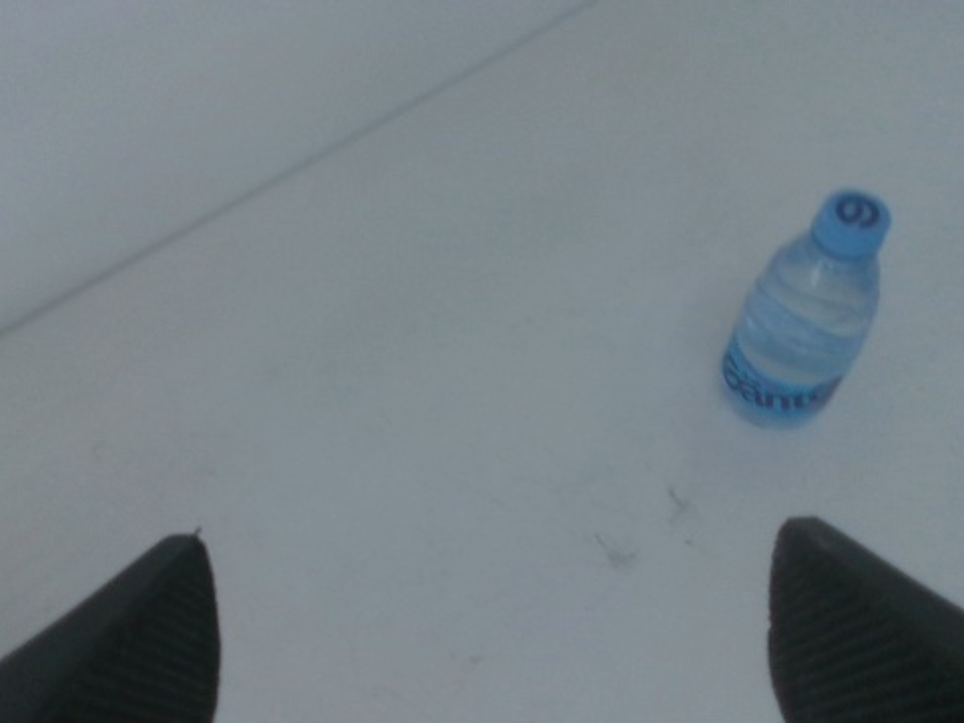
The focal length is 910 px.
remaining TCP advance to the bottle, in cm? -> 32.8 cm
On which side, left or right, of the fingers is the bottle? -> Right
